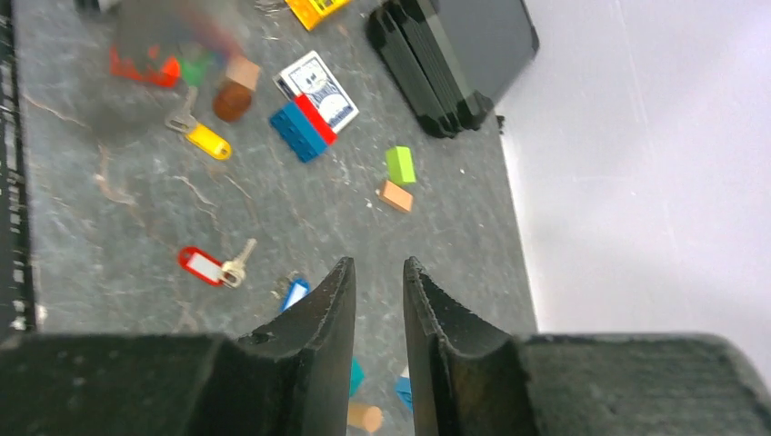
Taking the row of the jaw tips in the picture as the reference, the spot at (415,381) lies below it.
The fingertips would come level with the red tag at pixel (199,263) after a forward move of 4.4 inches.
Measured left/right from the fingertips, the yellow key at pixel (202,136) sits 6.8 inches left.
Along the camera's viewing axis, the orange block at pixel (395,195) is 20.7 inches out.
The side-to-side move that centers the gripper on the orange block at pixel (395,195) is 0.7 inches right.
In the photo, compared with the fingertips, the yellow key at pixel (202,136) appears higher.
